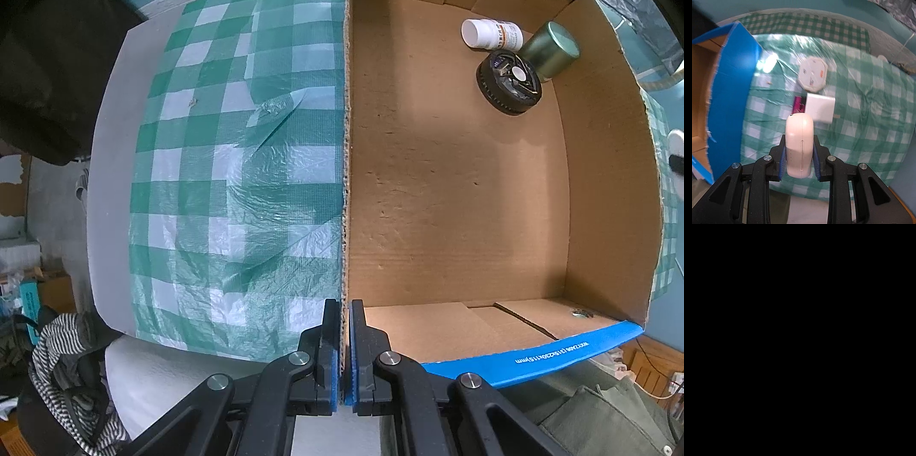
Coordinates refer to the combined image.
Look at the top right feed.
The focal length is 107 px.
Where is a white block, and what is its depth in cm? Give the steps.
Location: (820, 107)
Endpoints: (805, 106), (833, 110)
Size in the image = sqrt((833 - 805)^2 + (110 - 106)^2) = 28 px
Real size: about 5.1 cm
Distance from the camera = focal length * real size / size in the image = 107 * 5.1 / 28 = 19.5 cm
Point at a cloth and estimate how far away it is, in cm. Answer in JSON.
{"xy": [864, 120], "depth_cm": 19.7}
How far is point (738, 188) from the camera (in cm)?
4.6
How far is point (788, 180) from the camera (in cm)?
21.6
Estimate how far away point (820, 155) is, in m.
0.081
